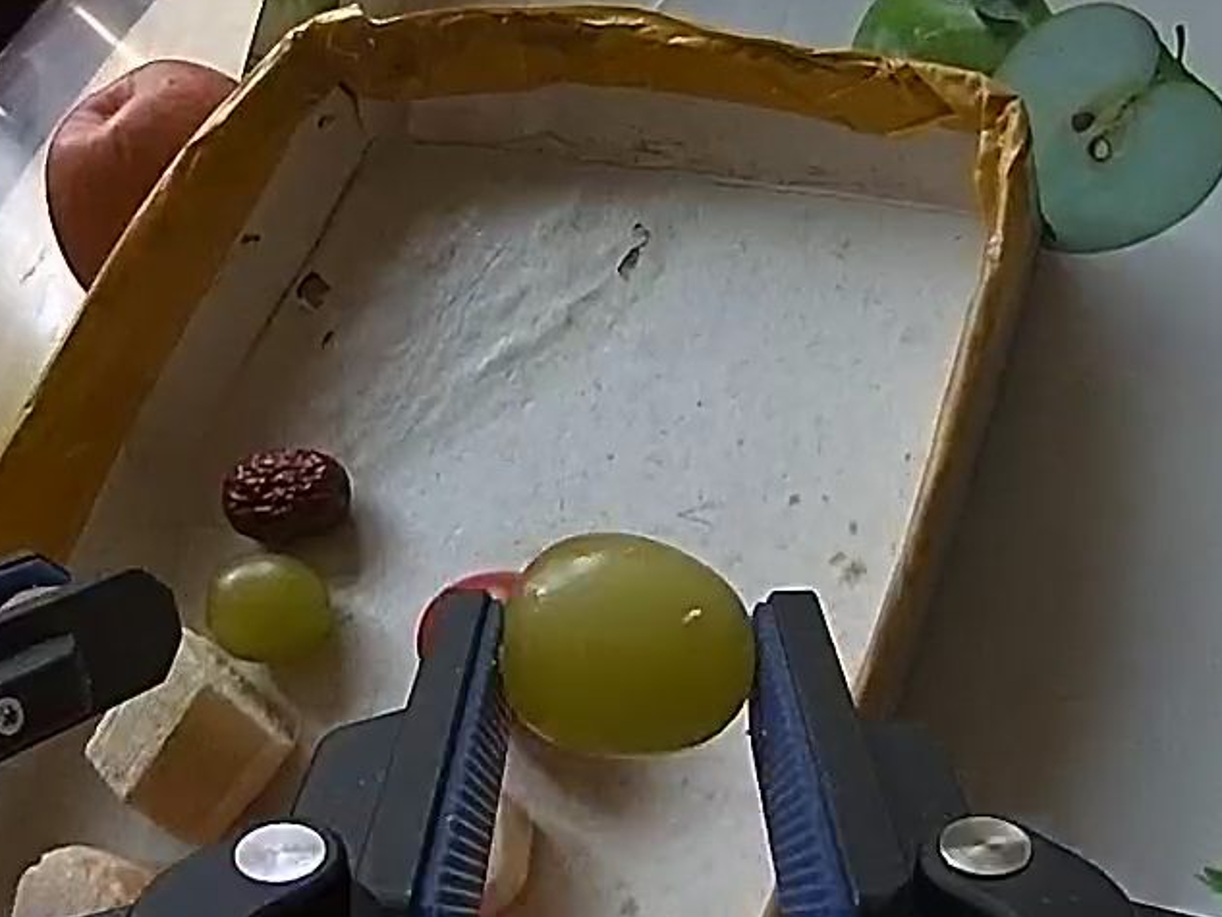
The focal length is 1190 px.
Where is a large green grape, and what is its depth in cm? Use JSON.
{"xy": [624, 643], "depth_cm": 11.1}
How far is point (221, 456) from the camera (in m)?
0.28
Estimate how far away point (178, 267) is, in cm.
26.5
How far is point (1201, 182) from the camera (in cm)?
22.1
